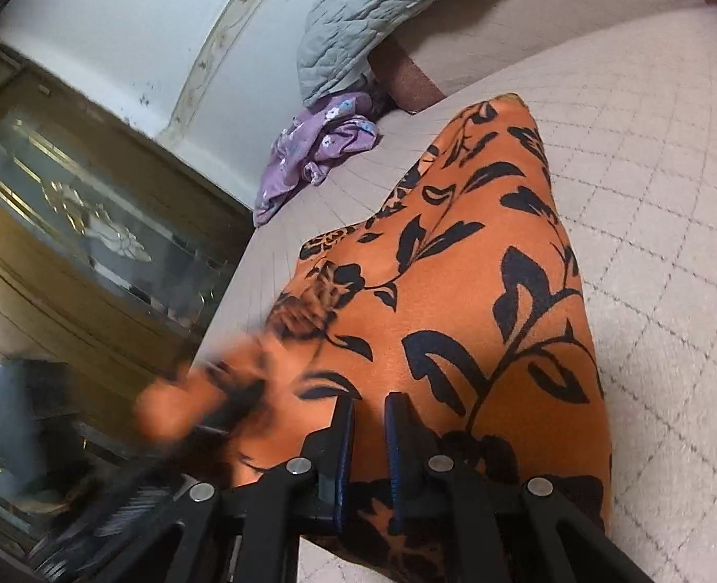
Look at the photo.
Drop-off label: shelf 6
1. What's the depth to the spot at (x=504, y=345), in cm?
9.5
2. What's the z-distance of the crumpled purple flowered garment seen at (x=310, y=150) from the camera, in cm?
55.5
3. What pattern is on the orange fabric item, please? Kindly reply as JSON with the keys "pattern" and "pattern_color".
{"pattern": "leaves and flowers on vines", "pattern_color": "black"}
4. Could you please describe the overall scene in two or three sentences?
The view is tilted and looks over a pale, quilted surface with several fabric items on it, including a large orange one and a crumpled purple one. Dark gripper parts reach in from the bottom, and a light wall and a brown door-like panel with decorated glass are on the left.
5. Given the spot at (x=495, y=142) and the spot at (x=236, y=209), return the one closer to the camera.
spot at (x=495, y=142)
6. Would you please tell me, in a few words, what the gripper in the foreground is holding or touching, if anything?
Apparently the orange patterned fabric
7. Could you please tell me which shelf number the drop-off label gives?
The drop-off label gives shelf 6.
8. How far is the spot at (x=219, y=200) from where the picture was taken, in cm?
117.1
